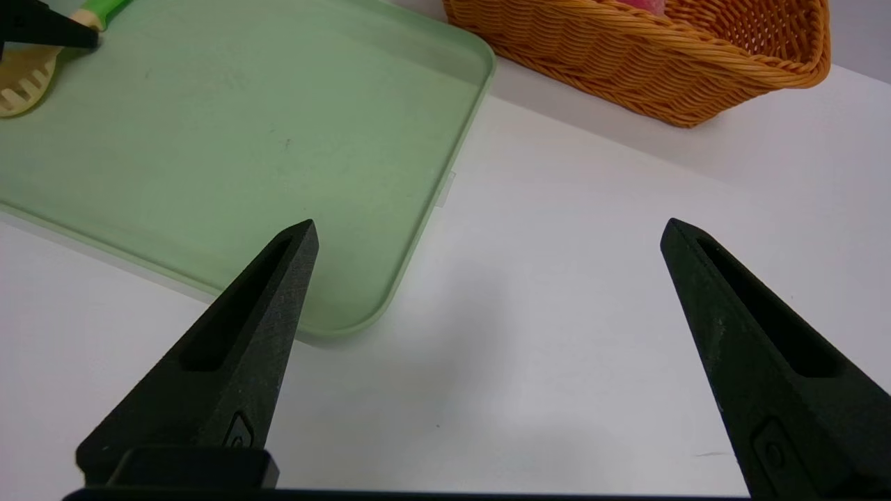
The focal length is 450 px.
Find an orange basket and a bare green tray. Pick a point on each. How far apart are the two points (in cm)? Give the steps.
Orange basket: at (679, 65), depth ≈ 30.1 cm
Bare green tray: at (252, 117), depth ≈ 30.6 cm
Gap across the image ≈ 29.0 cm
Depth gap = 30.6 − 30.1 = 0.5 cm
Straight-line distance = √(gap across the image² + depth gap²) = √(29.0² + 0.5²) = 29.0 cm
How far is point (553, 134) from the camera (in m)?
0.34
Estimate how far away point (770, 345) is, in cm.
7.5
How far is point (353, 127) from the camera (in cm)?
31.4
